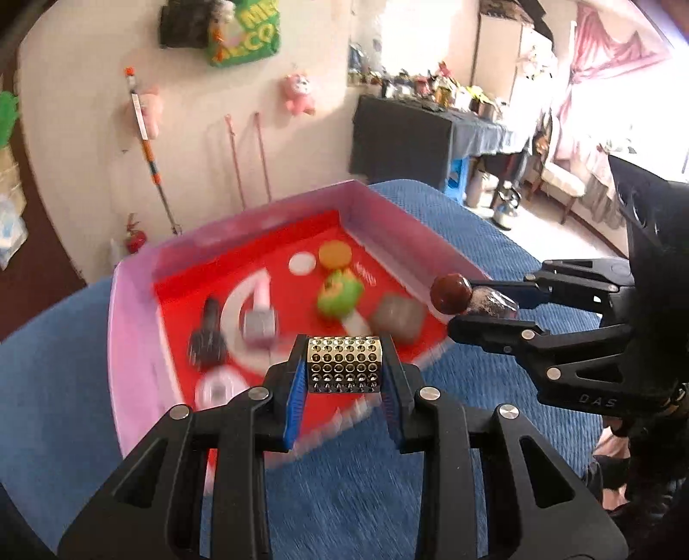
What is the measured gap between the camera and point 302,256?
31.3 cm

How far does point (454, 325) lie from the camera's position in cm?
14.2

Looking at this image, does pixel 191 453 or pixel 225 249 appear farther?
pixel 225 249

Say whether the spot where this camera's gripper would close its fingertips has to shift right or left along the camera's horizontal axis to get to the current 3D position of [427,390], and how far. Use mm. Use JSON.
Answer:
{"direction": "right", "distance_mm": 27}

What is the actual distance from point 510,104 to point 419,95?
39.70 inches

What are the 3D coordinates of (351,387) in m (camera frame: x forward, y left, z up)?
(0.099, -0.004, -0.045)

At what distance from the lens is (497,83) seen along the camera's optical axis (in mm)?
1486

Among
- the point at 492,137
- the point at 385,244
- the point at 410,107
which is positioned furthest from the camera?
the point at 492,137

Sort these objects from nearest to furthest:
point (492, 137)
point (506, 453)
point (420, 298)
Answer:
point (506, 453) < point (420, 298) < point (492, 137)

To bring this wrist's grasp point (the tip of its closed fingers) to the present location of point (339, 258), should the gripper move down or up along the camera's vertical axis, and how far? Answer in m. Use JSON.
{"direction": "up", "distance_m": 0.053}

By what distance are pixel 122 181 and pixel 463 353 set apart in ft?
4.576

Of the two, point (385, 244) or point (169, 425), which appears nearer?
point (169, 425)

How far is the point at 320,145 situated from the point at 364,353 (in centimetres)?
152.1

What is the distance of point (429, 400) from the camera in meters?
0.071

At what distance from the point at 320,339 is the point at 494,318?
0.102 m

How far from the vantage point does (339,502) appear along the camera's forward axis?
139mm

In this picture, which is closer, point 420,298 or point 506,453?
point 506,453

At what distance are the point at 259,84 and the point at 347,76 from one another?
51.6 centimetres

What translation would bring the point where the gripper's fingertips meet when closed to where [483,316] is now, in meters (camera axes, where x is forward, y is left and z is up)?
(0.010, -0.084, 0.010)

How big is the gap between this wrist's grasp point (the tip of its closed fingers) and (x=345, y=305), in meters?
0.109

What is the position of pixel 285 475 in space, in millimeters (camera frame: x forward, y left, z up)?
(151, 42, -147)

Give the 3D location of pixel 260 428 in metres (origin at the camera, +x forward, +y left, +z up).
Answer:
(0.064, 0.023, -0.044)

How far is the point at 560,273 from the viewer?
15.1 centimetres

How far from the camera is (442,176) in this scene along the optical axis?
1.112 m

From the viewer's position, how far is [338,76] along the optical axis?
116.9 cm

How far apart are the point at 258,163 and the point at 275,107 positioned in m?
0.312

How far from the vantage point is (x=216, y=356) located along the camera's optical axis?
201mm
